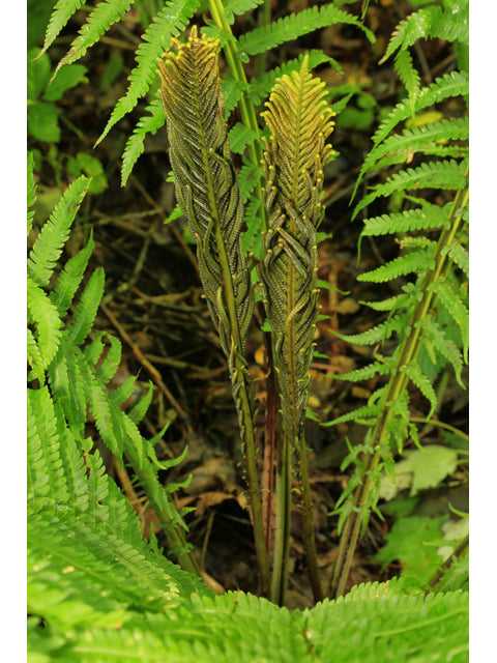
estimated width of the fern stem seen at column 391, row 397 = 8 mm
line length the fern seen at column 81, row 380 to the fern stem seen at column 391, row 397 = 257 mm
the fern leaflet seen at column 419, row 180_width = 16 mm
